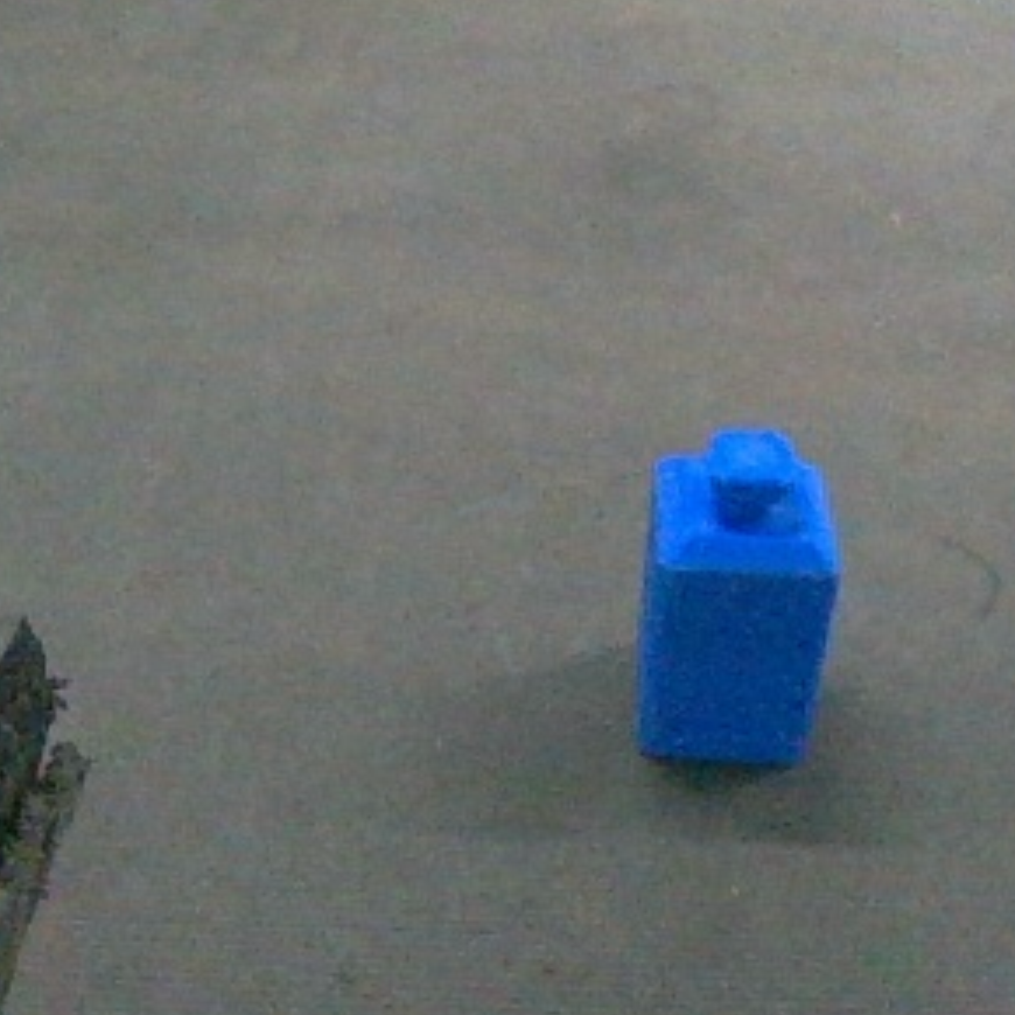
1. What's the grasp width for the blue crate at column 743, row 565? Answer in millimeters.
Approx. 48 millimeters.
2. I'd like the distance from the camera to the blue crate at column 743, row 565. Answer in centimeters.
Approx. 35.4 centimeters.
